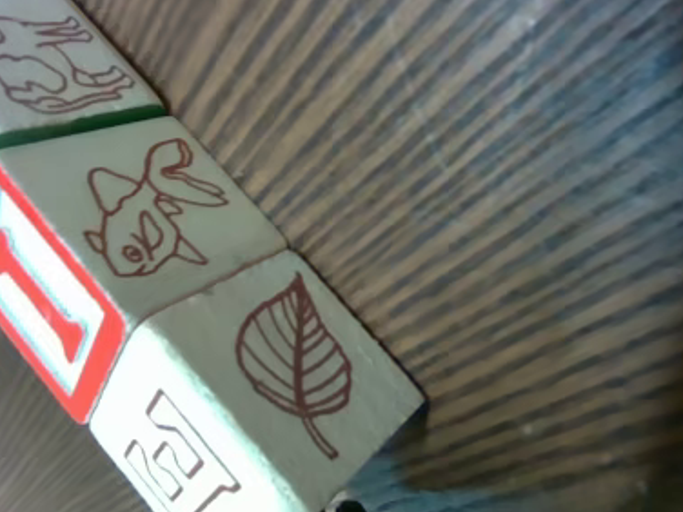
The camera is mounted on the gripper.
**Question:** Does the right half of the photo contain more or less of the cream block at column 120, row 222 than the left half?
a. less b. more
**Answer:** a

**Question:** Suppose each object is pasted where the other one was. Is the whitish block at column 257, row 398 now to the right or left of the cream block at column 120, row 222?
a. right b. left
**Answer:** b

